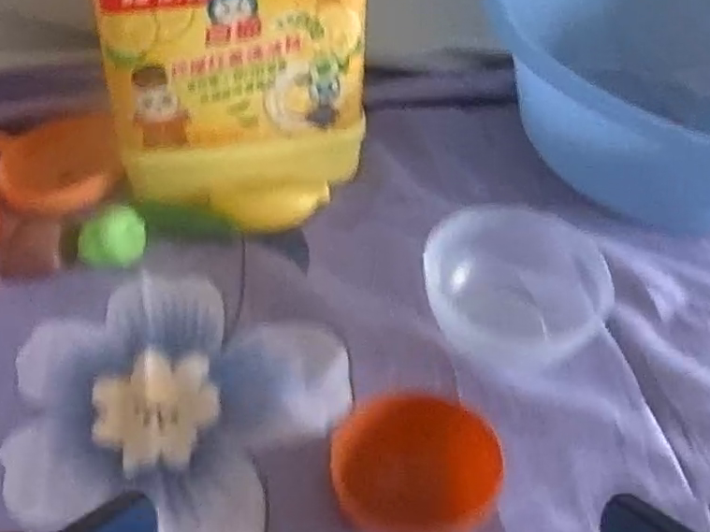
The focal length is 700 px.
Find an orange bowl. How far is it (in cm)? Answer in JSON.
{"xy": [416, 465], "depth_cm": 28.0}
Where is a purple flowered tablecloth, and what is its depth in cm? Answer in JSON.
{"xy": [387, 316], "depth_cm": 35.1}
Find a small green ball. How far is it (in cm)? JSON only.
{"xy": [112, 236], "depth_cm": 35.5}
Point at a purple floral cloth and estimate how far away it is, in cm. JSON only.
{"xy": [697, 385], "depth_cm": 32.6}
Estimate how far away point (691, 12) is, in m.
0.47
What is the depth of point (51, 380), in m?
0.32
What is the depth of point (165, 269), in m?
0.37
